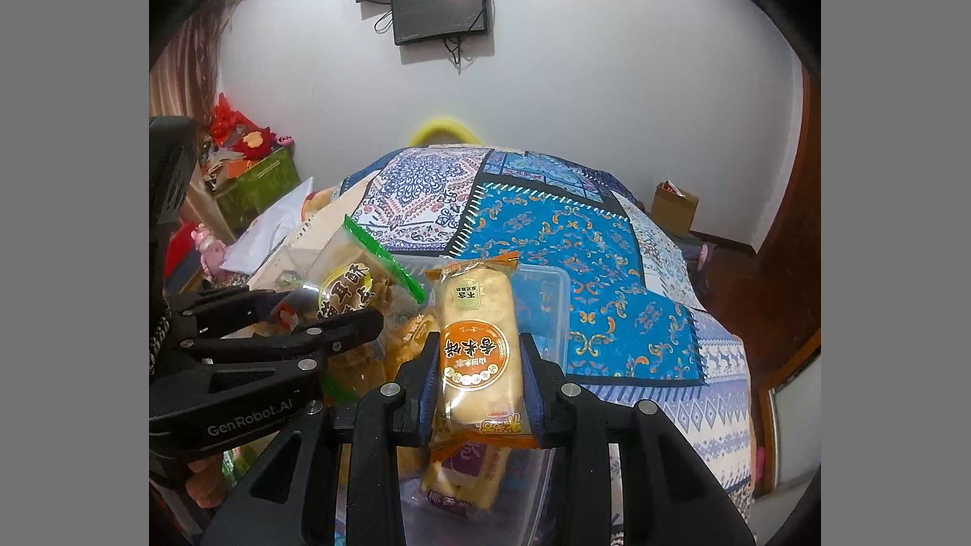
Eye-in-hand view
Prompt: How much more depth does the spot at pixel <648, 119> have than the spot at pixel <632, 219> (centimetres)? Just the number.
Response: 48.8

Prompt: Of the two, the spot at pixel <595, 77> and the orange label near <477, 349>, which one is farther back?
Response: spot at pixel <595, 77>

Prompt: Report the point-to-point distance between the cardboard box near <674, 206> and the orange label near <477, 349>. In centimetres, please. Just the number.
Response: 113.3

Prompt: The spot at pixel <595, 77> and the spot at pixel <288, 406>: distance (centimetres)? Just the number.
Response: 125.7

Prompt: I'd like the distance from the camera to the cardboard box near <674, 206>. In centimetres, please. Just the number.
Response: 81.8

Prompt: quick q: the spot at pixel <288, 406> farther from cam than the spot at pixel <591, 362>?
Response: No

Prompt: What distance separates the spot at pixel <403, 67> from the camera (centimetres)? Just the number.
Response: 84.7

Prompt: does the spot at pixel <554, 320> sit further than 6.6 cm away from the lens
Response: Yes

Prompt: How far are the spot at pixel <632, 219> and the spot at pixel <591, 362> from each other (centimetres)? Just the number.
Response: 26.1

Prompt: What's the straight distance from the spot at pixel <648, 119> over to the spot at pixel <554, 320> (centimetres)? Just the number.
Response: 125.7

